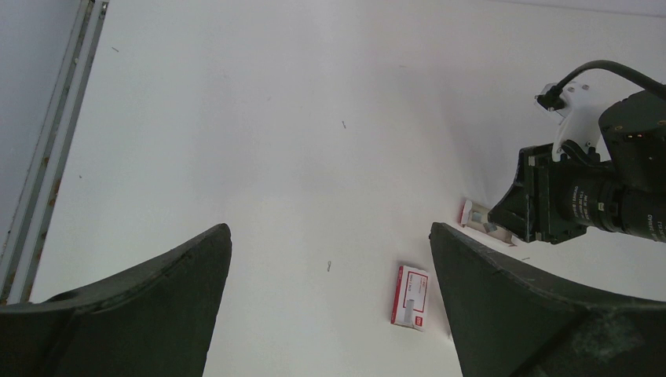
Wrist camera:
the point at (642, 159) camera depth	23 centimetres
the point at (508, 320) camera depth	8 centimetres
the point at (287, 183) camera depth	44 centimetres
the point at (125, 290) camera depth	8 centimetres
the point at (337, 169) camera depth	46 centimetres
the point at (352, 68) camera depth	52 centimetres
